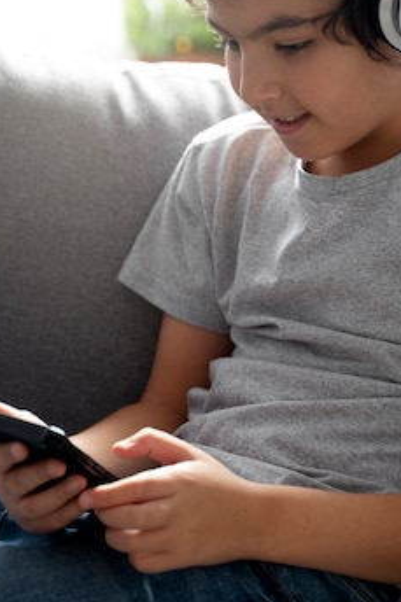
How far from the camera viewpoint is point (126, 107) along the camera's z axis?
1.46 metres

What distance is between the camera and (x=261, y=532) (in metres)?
1.10

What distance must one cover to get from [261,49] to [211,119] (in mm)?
309

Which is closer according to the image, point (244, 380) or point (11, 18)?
point (244, 380)

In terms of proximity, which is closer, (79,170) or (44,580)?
(44,580)

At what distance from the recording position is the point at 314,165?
1318 mm

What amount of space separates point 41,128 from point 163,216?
17 centimetres

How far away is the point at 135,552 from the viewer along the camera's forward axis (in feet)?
3.54

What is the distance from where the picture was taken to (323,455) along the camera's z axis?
1196 millimetres

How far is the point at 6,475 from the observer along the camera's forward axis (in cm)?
111

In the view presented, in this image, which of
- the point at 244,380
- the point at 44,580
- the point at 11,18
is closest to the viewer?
the point at 44,580

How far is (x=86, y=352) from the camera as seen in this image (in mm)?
1419

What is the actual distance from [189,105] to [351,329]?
0.39 m

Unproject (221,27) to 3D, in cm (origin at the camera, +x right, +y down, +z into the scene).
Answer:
(2, -24, 119)

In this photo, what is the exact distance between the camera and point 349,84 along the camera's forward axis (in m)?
1.18

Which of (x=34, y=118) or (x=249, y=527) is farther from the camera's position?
(x=34, y=118)

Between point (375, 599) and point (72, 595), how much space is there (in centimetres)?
26

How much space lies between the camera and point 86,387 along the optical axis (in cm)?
142

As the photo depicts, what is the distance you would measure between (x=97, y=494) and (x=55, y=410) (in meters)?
0.35

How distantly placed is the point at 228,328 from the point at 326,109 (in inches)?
11.7

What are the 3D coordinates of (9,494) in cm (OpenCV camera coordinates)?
(-16, 16, 112)

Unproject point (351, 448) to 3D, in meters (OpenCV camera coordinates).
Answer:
(0.13, 0.13, 1.19)

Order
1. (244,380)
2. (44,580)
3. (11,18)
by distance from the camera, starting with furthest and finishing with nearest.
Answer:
(11,18) > (244,380) > (44,580)
